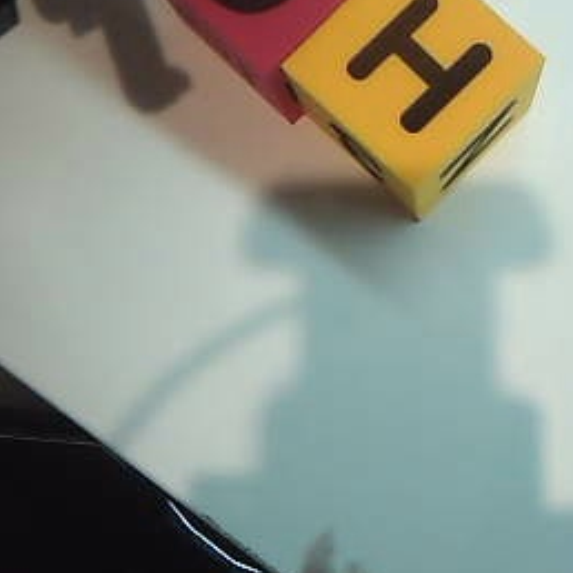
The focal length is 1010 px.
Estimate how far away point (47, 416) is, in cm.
98.3
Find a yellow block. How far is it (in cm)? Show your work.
Location: (414, 74)
Opposite edges: (347, 145), (485, 4)
Apparent size = √((485 - 347)² + (145 - 4)²) = 197 px
True size ≈ 5.1 cm
Depth = focal length · true size / apparent size = 1010 · 5.1 / 197 = 26.1 cm
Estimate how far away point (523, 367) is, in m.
0.300
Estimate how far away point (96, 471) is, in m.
0.905
